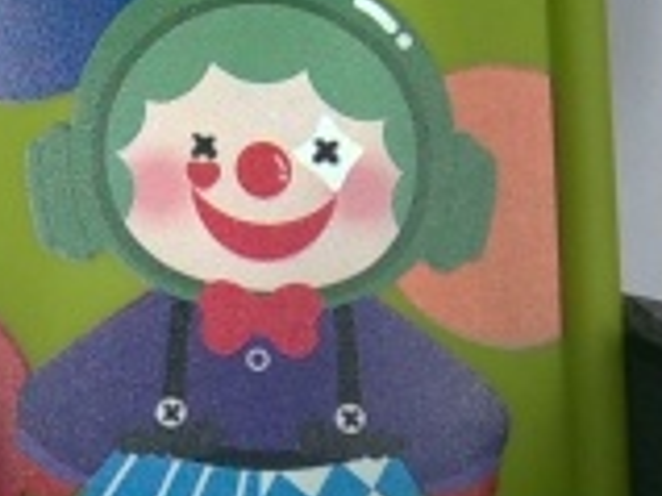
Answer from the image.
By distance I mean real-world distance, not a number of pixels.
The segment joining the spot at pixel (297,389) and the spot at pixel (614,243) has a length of 0.032 m.
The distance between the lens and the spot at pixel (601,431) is 0.084 m.
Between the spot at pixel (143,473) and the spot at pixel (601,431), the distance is 0.040 m.
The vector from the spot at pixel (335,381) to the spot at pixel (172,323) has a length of 0.015 m.
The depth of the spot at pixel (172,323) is 0.080 m.
